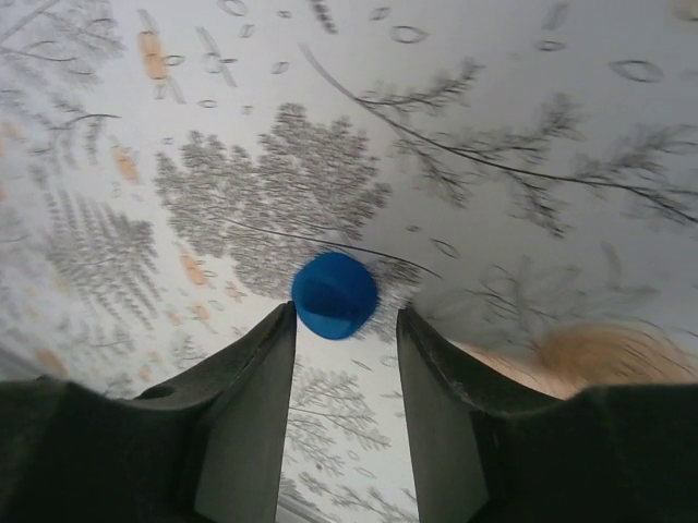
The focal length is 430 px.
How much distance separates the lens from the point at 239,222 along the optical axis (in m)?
0.176

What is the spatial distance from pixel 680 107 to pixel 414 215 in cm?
6.7

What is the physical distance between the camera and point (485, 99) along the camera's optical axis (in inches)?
4.10

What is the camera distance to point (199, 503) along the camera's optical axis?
0.063m

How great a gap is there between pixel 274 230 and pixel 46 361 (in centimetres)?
43.6

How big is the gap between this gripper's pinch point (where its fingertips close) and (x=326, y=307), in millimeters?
9

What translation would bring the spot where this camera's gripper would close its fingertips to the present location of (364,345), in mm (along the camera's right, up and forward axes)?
(7, -15, 20)

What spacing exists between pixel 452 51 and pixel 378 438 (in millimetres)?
159

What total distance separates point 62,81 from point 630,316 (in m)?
0.246

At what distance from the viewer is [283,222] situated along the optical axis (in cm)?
16.2

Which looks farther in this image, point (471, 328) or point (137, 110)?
point (137, 110)

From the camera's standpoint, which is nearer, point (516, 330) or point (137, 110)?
point (516, 330)

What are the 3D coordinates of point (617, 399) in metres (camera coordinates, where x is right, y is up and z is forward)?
(0.021, -0.011, 0.034)

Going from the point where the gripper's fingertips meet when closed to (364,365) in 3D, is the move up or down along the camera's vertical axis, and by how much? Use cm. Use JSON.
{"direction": "down", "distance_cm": 2.4}

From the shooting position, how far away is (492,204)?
0.115 meters

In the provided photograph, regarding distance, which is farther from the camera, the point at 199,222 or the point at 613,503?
the point at 199,222

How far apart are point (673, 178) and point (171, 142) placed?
169mm

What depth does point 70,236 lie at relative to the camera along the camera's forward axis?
0.898ft

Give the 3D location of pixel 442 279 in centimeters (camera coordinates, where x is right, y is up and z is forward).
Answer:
(2.9, -0.6, 13.5)

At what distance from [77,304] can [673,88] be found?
1.209 feet

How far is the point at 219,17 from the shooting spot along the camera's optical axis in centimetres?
13.5

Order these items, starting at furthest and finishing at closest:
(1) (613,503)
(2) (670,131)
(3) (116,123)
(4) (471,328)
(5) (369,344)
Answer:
(3) (116,123), (5) (369,344), (4) (471,328), (2) (670,131), (1) (613,503)

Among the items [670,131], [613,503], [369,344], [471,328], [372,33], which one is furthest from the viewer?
[369,344]

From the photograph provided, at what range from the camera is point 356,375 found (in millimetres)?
181

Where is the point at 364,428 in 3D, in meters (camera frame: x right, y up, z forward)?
(0.006, -0.077, 0.195)

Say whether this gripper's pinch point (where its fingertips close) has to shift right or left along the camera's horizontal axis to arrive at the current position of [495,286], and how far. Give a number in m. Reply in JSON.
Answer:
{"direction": "right", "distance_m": 0.044}

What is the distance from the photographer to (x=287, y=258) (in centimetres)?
17.0
